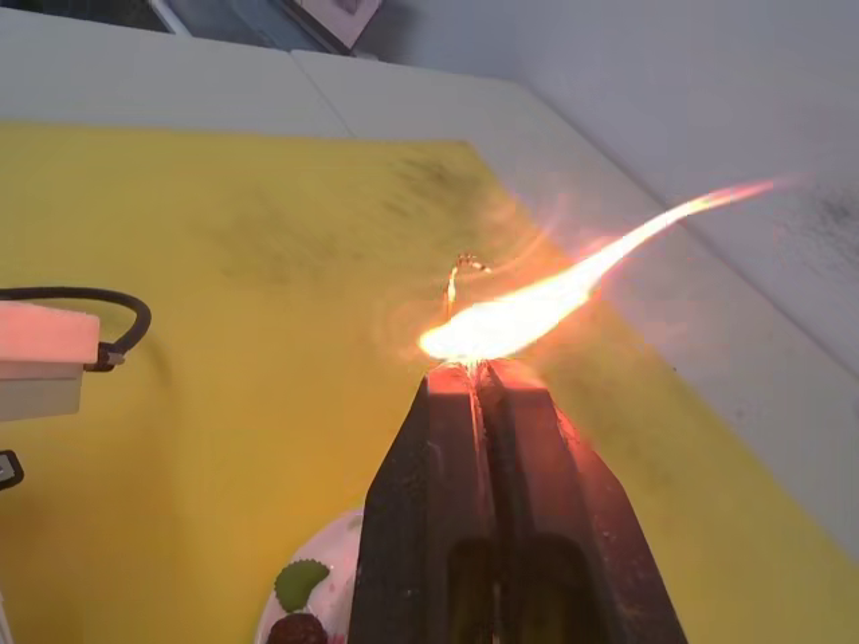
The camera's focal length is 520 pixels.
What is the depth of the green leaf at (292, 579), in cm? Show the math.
Real span ≈ 1.3 cm
Opposite edges: (282, 571), (310, 592)
Apparent span = √((310 - 282)² + (592 - 571)²) = 35 px
Distance from the camera = focal length · real span / apparent span = 520 · 1.3 / 35 = 19.3 cm
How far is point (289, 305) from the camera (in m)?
0.30
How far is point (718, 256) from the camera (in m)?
0.61
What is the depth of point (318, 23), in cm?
99.9
